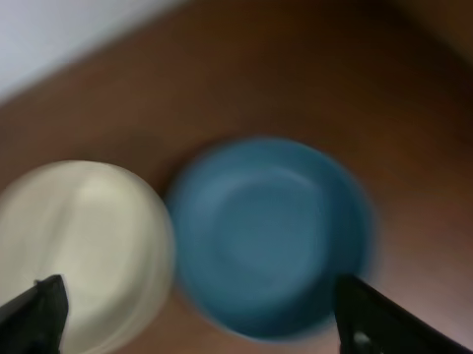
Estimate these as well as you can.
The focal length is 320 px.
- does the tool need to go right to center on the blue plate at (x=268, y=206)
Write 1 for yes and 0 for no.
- 1
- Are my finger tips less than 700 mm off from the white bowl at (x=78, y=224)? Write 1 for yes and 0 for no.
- 1
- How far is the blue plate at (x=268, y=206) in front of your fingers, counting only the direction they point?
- Approximately 24.7 cm.
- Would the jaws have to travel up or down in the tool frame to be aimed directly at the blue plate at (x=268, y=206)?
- Down.
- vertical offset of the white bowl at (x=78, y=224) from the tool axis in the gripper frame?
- Down 14.4 cm.
